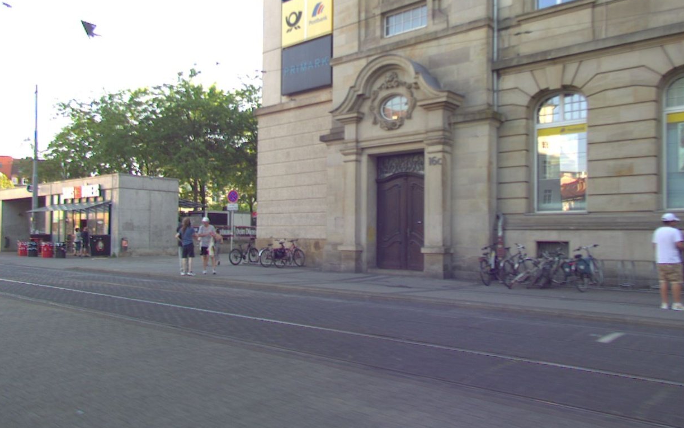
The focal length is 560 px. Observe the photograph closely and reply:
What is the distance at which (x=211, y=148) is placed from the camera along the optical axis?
44.0 metres

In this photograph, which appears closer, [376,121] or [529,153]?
[529,153]

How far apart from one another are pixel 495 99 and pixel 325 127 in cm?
783

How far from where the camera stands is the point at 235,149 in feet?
143

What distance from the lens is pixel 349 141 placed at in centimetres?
1934

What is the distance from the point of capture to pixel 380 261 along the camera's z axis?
1947 cm

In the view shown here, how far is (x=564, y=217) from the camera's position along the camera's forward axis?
1584cm

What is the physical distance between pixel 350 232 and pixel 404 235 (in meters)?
1.83

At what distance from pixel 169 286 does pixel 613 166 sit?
12.4 meters

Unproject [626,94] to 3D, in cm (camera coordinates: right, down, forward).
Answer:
(747, -306, 1497)

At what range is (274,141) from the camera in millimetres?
24794

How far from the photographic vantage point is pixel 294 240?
23.8 m

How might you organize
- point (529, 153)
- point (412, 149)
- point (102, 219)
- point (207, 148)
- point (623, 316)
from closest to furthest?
point (623, 316), point (529, 153), point (412, 149), point (102, 219), point (207, 148)

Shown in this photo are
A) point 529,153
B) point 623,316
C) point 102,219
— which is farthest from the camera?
point 102,219

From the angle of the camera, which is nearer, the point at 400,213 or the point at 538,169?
the point at 538,169

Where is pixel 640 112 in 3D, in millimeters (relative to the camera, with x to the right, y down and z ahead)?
(7709, -2542, 14739)

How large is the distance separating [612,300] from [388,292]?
4752 millimetres

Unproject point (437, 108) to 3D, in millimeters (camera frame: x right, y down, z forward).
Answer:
(2892, -3123, 17181)

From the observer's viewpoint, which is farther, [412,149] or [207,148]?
[207,148]

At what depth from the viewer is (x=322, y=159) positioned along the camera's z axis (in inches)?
901

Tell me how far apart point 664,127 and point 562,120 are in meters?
2.66

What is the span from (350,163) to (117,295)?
933cm

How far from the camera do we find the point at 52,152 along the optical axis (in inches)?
1965
